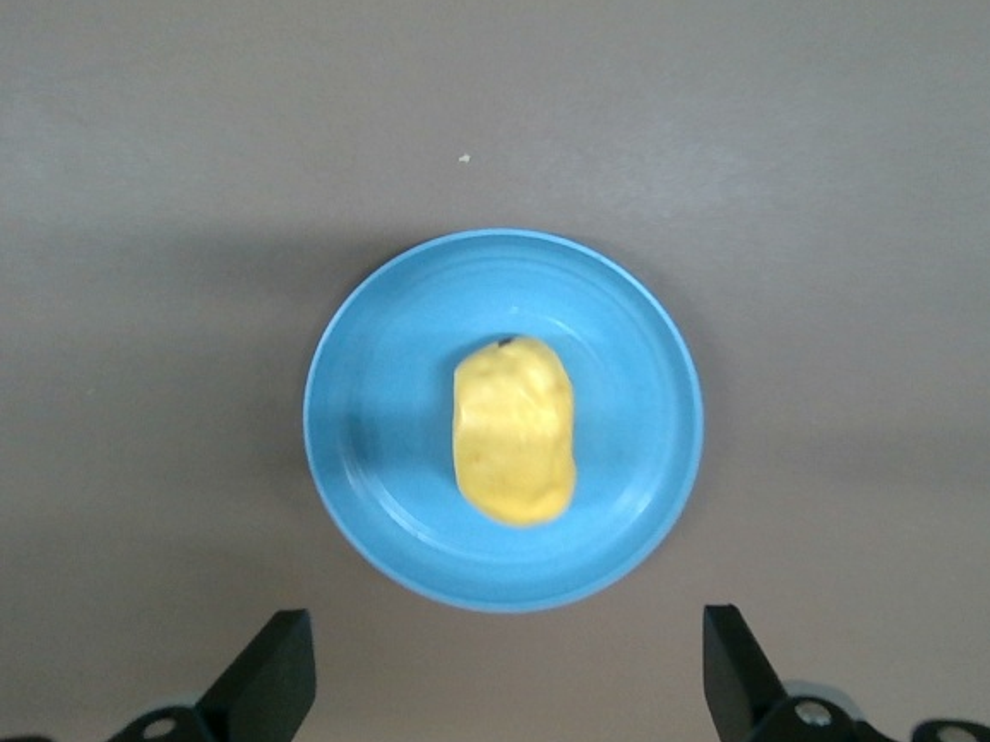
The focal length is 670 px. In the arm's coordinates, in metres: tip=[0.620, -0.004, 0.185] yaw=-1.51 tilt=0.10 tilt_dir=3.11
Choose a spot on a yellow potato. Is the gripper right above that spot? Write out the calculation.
Yellow potato: pixel (511, 388)
Going straight down, the gripper lands at: (527, 447)
Offset right in the picture ≈ -0.006 m
Offset up in the picture ≈ 0.026 m
Picture right, in the arm's axes = (cos(yaw), sin(yaw)) = (cos(-1.51), sin(-1.51)) = (0.061, -0.998)
Picture up, in the arm's axes = (-sin(yaw), cos(yaw)) = (0.998, 0.061)
Move = offset right × picture right + offset up × picture up = -0.006 × (0.061, -0.998) + 0.026 × (0.998, 0.061) = (0.026, 0.008) m
New position = tip + move = (0.620, -0.004) + (0.026, 0.008) = (0.646, 0.004) m
Distance to move = √(0.026² + 0.008²) = 0.027 m
Lined up (within 0.02 m)? 0.027 ≥ 0.02, so no
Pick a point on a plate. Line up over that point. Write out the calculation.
Plate: pixel (463, 290)
Going straight down, the gripper lands at: (527, 447)
Offset right in the picture ≈ -0.031 m
Offset up in the picture ≈ 0.067 m
Picture right, in the arm's axes = (cos(yaw), sin(yaw)) = (cos(-1.51), sin(-1.51)) = (0.061, -0.998)
Picture up, in the arm's axes = (-sin(yaw), cos(yaw)) = (0.998, 0.061)
Move = offset right × picture right + offset up × picture up = -0.031 × (0.061, -0.998) + 0.067 × (0.998, 0.061) = (0.065, 0.035) m
New position = tip + move = (0.620, -0.004) + (0.065, 0.035) = (0.685, 0.031) m
Distance to move = √(0.065² + 0.035²) = 0.074 m
Lined up to begin with (within 0.02 m)? 0.074 ≥ 0.02, so no
